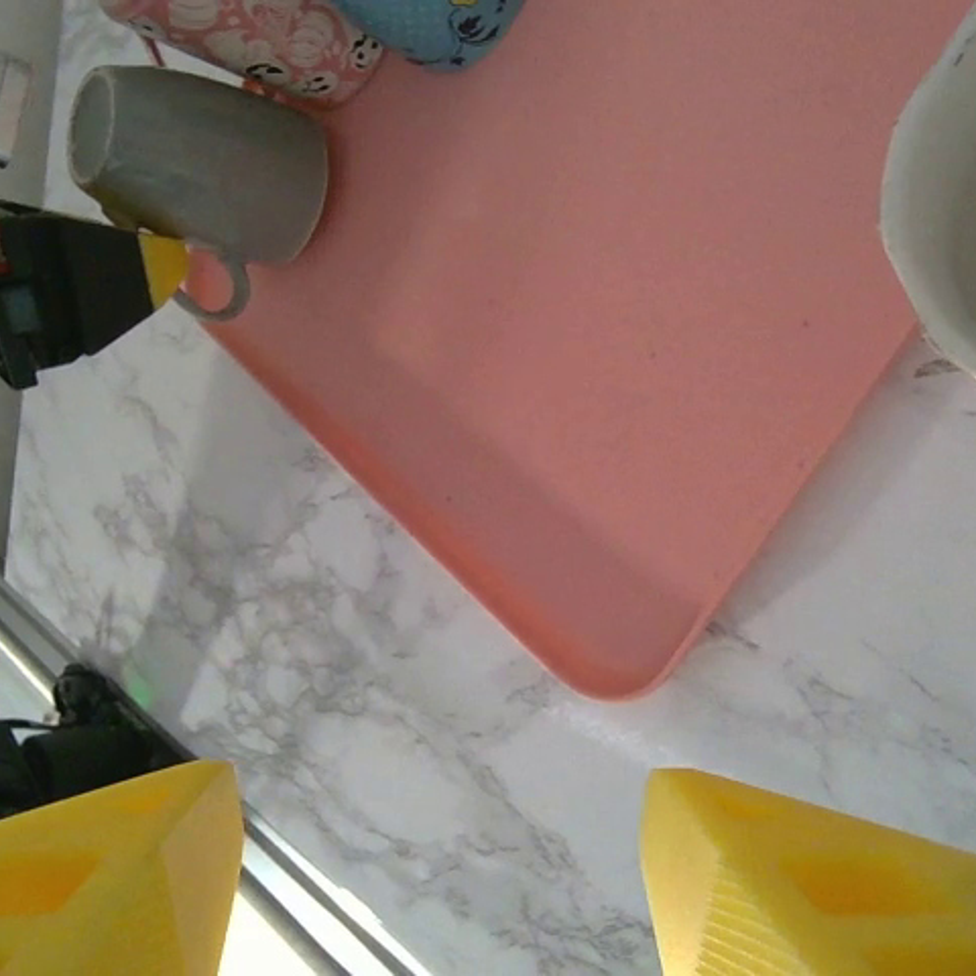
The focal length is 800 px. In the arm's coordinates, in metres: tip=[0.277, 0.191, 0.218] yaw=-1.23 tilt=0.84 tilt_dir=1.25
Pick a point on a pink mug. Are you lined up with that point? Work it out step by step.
Pink mug: pixel (295, 45)
Spot straight below the gripper: (882, 631)
Offset right in the image ≈ -0.220 m
Offset up in the image ≈ 0.251 m
Image right, in the arm's axes = (cos(yaw), sin(yaw)) = (cos(-1.23), sin(-1.23)) = (0.334, -0.942)
Image up, in the arm's axes = (-sin(yaw), cos(yaw)) = (0.942, 0.334)
Move = offset right * image right + offset up * image up = -0.220 * (0.334, -0.942) + 0.251 * (0.942, 0.334) = (0.163, 0.291) m
New position = tip + move = (0.277, 0.191) + (0.163, 0.291) = (0.440, 0.482) m
Length of the move = sqrt(0.163^2 + 0.291^2) = 0.334 m
Lined up (within 0.02 m)? 0.334 >= 0.02, so no
